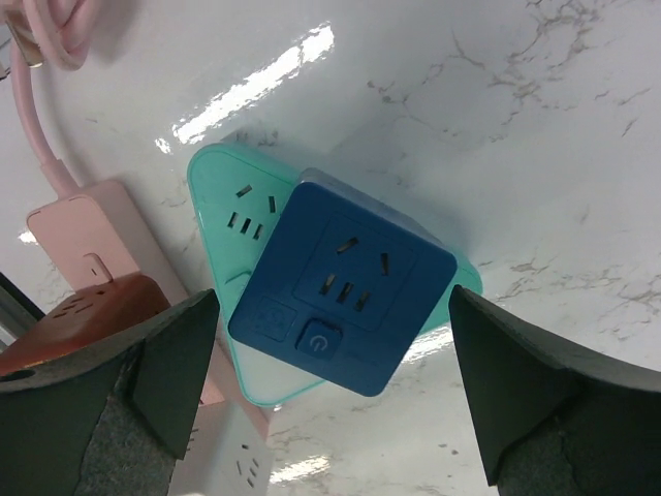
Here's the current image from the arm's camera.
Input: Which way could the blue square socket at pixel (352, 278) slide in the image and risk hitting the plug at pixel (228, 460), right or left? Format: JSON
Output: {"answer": "left"}
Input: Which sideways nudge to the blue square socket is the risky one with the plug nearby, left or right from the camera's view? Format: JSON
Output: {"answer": "left"}
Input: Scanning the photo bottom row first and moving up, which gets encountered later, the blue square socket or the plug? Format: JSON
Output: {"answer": "the blue square socket"}
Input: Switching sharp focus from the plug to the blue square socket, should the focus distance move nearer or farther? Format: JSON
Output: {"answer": "nearer"}
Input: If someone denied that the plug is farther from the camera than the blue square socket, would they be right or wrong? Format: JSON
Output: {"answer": "wrong"}
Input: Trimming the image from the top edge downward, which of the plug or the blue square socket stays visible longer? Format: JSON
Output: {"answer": "the plug"}
